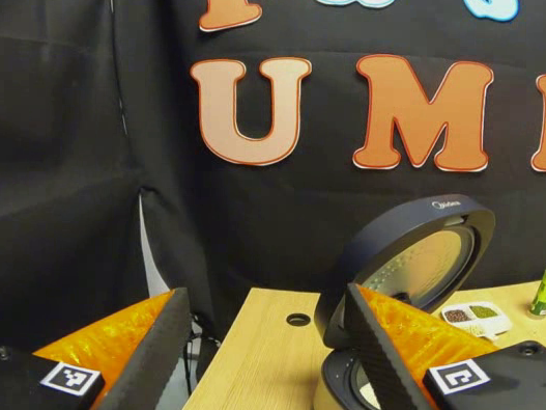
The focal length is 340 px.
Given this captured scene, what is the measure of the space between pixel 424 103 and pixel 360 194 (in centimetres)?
30.7

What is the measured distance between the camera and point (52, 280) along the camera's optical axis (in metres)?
0.596

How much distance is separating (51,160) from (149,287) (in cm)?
61.9

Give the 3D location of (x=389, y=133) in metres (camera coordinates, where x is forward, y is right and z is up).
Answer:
(0.753, 0.285, 0.189)

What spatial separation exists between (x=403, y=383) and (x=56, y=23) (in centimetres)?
89.8

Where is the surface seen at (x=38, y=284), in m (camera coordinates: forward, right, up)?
(0.555, -0.483, -0.217)

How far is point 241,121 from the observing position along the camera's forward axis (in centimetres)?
82.7

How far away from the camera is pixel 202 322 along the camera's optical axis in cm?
119.6

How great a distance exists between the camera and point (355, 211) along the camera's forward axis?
0.845 m

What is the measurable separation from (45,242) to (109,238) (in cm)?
23.7

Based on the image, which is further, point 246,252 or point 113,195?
point 246,252

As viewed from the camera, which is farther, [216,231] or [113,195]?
[216,231]

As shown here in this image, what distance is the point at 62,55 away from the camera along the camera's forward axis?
0.593 metres

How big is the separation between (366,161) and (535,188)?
1.710 ft

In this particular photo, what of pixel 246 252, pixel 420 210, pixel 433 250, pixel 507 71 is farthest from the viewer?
pixel 246 252

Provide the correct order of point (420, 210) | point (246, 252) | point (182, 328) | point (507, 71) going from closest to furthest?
point (182, 328), point (420, 210), point (507, 71), point (246, 252)

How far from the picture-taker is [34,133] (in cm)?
54.7

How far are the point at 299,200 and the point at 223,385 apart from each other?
549mm

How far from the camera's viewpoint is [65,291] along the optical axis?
0.639 meters

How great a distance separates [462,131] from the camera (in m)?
0.713

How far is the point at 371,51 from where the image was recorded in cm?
69.7

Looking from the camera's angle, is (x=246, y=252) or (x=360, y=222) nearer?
(x=360, y=222)

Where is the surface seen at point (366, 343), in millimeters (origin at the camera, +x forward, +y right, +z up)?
(125, 39, -67)
